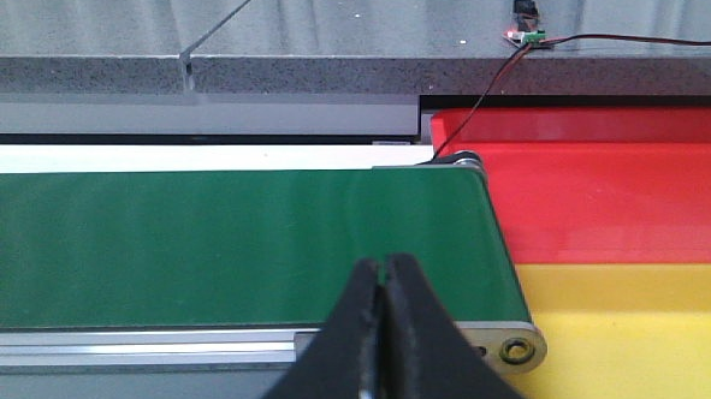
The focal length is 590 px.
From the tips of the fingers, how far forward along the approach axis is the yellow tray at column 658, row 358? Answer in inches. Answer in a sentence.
Only counting the approach direction, the yellow tray at column 658, row 358 is forward of the fingertip plane by 6.9 in.
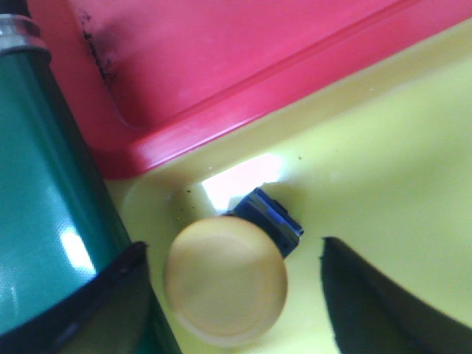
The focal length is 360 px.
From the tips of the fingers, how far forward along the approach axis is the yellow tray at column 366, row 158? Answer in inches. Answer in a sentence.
Only counting the approach direction, the yellow tray at column 366, row 158 is forward of the fingertip plane by 2.6 in.
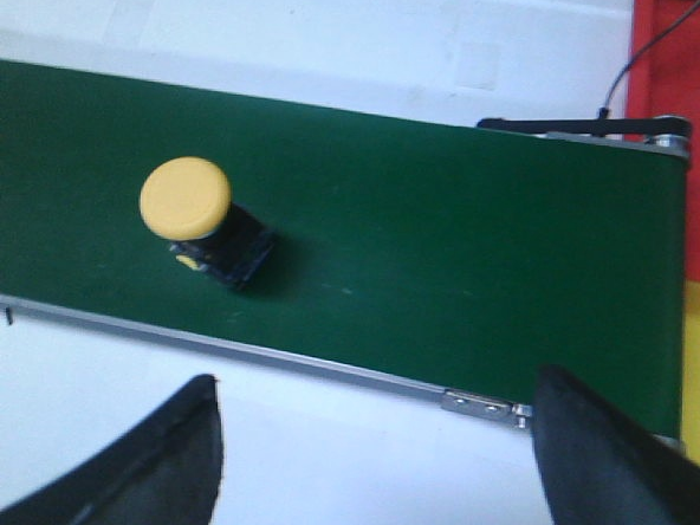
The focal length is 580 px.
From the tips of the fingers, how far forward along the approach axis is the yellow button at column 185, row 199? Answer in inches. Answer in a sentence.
Only counting the approach direction, the yellow button at column 185, row 199 is forward of the fingertip plane by 5.3 in.
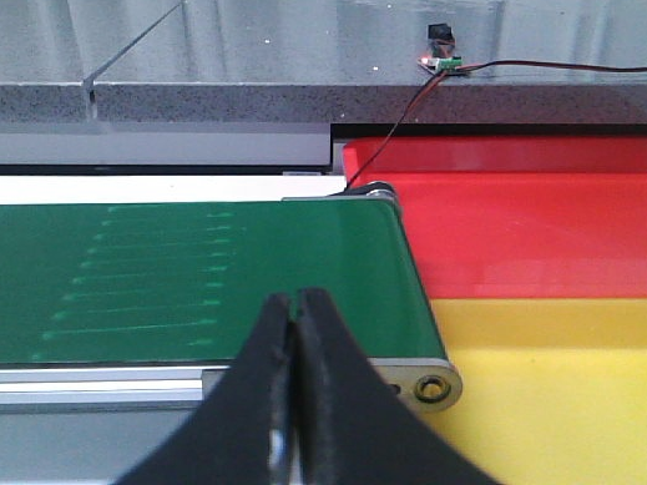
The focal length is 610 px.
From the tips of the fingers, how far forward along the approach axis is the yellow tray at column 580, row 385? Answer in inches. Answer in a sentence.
Only counting the approach direction, the yellow tray at column 580, row 385 is forward of the fingertip plane by 7.2 in.
